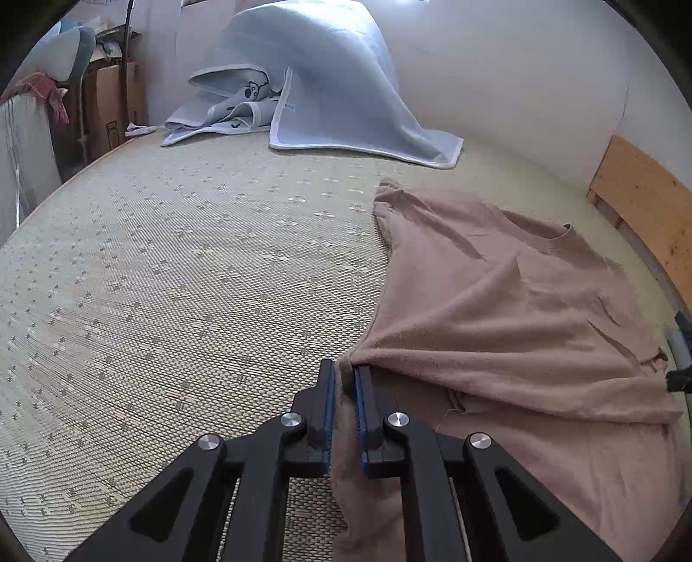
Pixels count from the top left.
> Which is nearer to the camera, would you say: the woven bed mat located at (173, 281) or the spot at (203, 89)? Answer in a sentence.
Of the woven bed mat located at (173, 281) and the spot at (203, 89), the one in front from the camera's view is the woven bed mat located at (173, 281).
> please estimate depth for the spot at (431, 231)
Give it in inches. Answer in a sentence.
Relative to the camera, the spot at (431, 231) sits at a depth of 9.5 in.
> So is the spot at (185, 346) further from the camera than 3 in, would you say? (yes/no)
yes
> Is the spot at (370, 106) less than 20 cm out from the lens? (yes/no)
no
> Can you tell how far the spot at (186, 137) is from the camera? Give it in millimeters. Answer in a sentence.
The depth of the spot at (186, 137) is 415 mm.
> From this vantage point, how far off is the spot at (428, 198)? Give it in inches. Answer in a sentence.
Seen from the camera, the spot at (428, 198) lies at a depth of 10.9 in.
